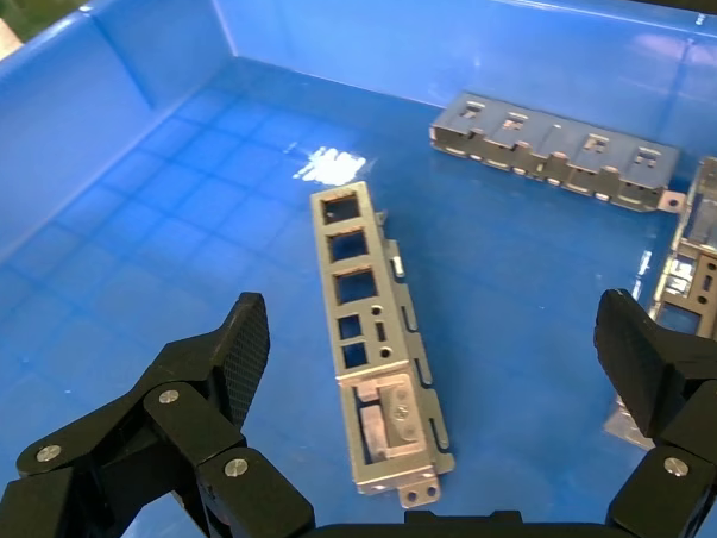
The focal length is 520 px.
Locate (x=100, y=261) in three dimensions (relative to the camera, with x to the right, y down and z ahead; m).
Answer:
(-0.132, -0.004, 0.278)

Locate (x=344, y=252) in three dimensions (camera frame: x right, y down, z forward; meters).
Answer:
(-0.006, -0.007, 0.232)

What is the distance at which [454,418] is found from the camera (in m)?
0.201

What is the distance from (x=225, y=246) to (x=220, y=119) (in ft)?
0.339

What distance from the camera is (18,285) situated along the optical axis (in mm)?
276

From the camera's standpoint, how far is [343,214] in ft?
0.789

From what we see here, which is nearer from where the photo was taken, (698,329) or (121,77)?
(698,329)

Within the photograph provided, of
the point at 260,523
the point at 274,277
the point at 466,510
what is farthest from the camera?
the point at 274,277

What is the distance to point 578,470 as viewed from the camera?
0.591ft

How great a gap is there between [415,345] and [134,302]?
140 mm

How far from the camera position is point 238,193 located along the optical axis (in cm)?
29.2

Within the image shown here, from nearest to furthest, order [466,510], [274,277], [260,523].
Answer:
[260,523]
[466,510]
[274,277]

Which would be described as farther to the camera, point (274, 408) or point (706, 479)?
point (274, 408)

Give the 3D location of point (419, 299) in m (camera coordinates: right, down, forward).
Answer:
(0.028, 0.014, 0.235)

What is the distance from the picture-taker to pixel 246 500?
0.080m

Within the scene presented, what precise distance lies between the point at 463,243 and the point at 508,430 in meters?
0.093

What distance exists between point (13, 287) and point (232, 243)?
11.3 cm

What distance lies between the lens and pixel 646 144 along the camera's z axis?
24.1 cm

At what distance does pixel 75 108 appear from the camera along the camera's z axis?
29.8 centimetres

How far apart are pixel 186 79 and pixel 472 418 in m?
0.280

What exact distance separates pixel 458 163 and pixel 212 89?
17.6cm

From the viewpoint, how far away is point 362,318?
20.1 centimetres
